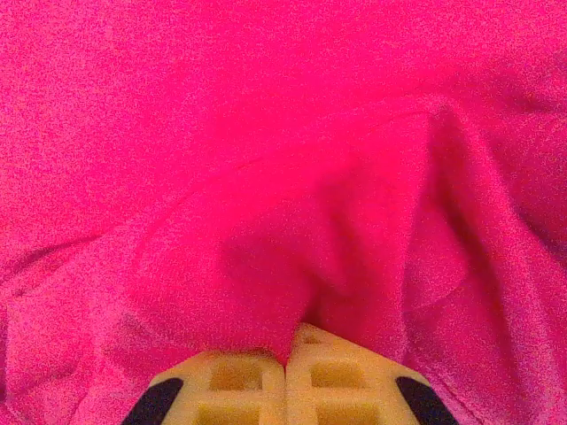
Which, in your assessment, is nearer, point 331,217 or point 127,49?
point 331,217

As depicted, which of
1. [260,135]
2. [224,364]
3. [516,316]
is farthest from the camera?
[260,135]

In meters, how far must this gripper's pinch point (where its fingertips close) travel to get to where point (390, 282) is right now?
0.033

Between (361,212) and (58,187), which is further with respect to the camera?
(58,187)

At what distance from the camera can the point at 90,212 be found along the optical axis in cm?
12.9

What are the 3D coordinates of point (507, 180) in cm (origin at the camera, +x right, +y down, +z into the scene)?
(6.5, -0.9, 10.2)

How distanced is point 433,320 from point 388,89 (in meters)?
0.074

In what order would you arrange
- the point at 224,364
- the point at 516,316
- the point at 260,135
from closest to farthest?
the point at 224,364 < the point at 516,316 < the point at 260,135

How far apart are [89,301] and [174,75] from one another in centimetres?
8.6

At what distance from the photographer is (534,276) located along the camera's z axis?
0.329 feet

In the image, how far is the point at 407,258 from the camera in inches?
4.02

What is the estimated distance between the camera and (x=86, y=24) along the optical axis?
12.5 cm

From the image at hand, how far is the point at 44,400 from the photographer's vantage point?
0.131m

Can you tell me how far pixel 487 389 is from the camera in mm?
99

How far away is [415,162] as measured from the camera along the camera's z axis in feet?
0.334

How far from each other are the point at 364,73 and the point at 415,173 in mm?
38

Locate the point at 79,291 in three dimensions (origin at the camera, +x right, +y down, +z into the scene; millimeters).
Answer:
(-75, 30, 123)

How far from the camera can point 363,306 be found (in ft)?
0.323

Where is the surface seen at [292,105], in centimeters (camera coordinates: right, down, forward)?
(0.2, -3.6, 11.9)

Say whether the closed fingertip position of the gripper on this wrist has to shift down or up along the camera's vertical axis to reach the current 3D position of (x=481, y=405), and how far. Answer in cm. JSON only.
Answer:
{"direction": "down", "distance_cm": 2.2}

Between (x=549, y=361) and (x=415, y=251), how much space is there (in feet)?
0.152

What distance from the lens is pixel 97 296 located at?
119 millimetres

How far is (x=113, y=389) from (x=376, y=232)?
10.1 cm

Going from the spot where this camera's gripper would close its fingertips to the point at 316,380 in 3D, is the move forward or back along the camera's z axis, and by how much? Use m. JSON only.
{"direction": "back", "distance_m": 0.025}

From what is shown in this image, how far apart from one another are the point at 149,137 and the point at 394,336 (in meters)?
0.107

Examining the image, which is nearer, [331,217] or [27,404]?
[331,217]

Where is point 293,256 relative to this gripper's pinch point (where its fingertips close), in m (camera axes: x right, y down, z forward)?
(0.001, -0.022, 0.006)
